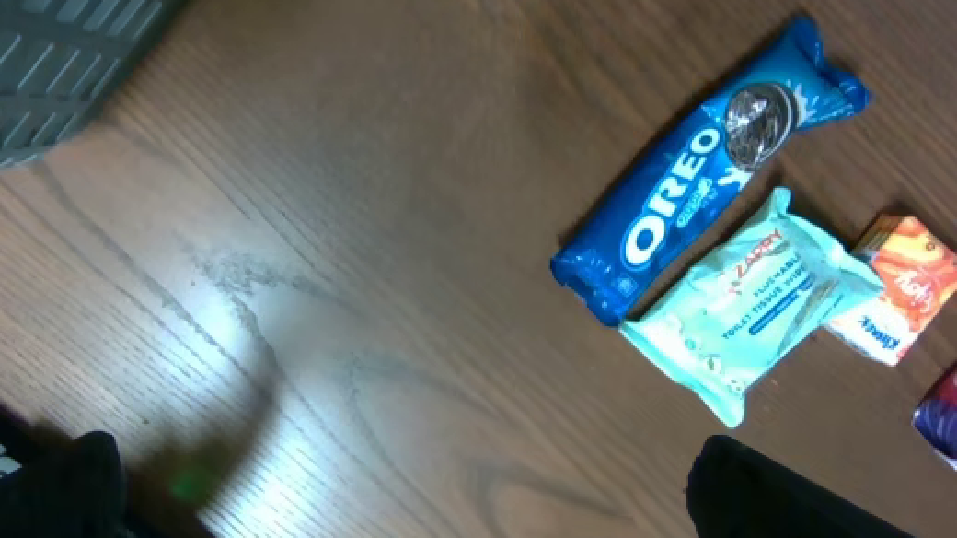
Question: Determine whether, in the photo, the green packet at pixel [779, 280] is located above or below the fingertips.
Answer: Above

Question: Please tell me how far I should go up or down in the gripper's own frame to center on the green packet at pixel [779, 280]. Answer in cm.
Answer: Down 8.1 cm

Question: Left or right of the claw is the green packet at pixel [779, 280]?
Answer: Right

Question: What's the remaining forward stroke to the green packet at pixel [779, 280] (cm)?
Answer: About 21.4 cm

